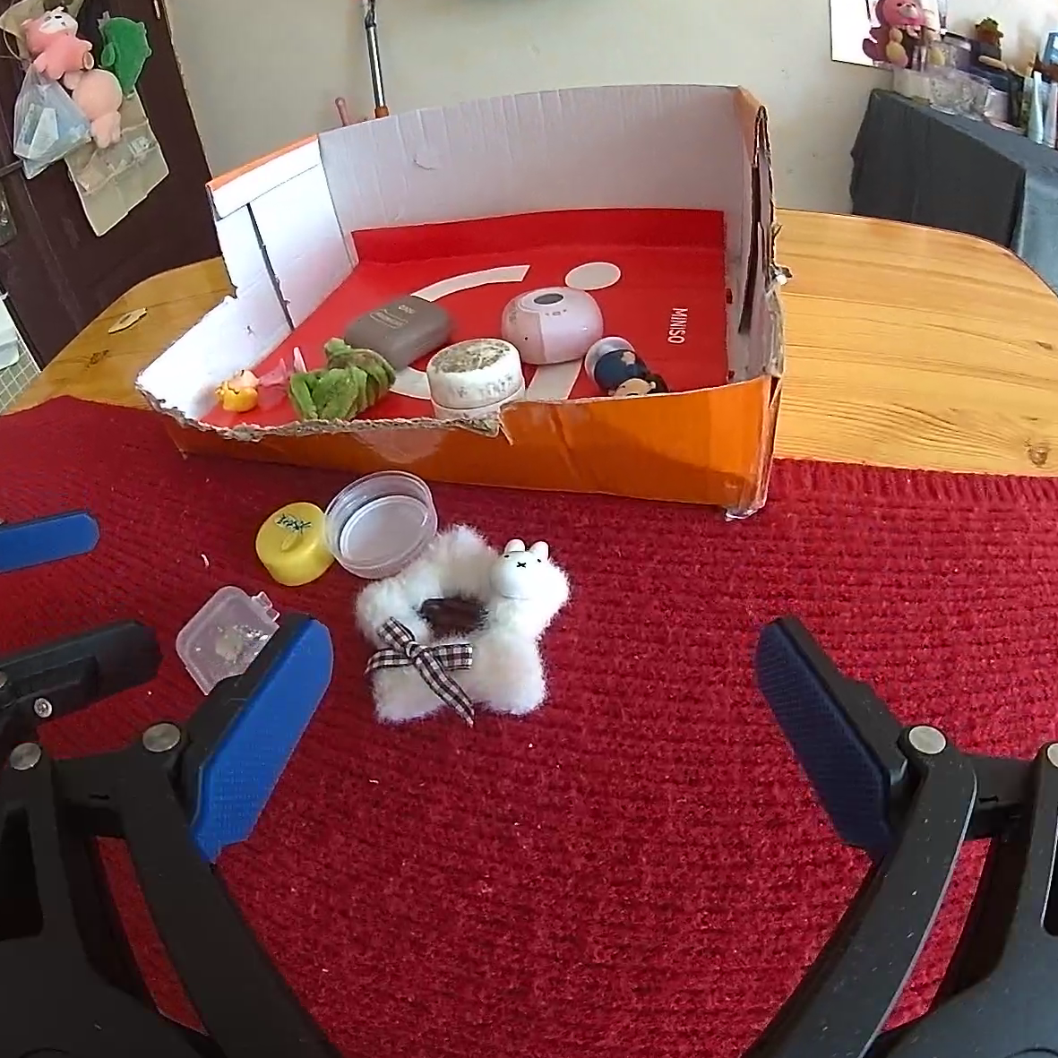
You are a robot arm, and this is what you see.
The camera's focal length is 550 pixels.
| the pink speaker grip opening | 43 mm |
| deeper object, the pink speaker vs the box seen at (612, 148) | The box |
